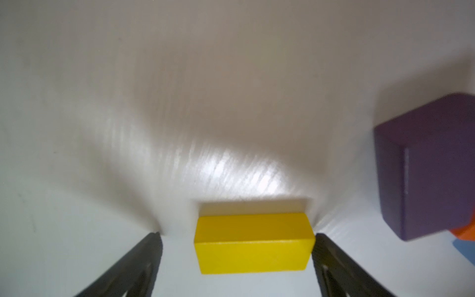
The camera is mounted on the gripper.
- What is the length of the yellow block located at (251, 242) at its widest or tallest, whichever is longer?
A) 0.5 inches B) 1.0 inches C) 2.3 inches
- C) 2.3 inches
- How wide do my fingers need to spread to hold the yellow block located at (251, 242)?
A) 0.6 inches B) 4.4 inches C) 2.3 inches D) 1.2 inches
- D) 1.2 inches
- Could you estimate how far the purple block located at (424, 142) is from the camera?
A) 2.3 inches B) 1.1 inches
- A) 2.3 inches
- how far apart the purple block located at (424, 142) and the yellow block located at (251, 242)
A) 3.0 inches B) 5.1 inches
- A) 3.0 inches
